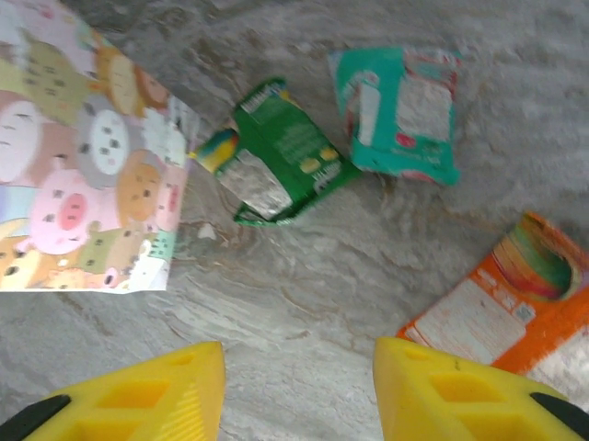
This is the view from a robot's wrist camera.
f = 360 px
distance camera the teal packet at (400, 110)
I need it in cm. Roughly is fine. Tell me briefly.
Looks like 31cm.
Please tell me the depth of the spot at (484, 34) as seen from the camera. I need it in cm. Roughly is fine. Answer in a sentence.
The depth is 35cm.
Of the orange packet at (502, 312) and the green packet at (281, 165), which sits deeper in the scene? Answer in a sentence.
That's the green packet.
Which is further off, the spot at (257, 23) or the spot at (408, 113)? Answer in a sentence.
The spot at (257, 23) is farther.
is the camera less than 50cm away from the spot at (181, 113)
True or false?
true
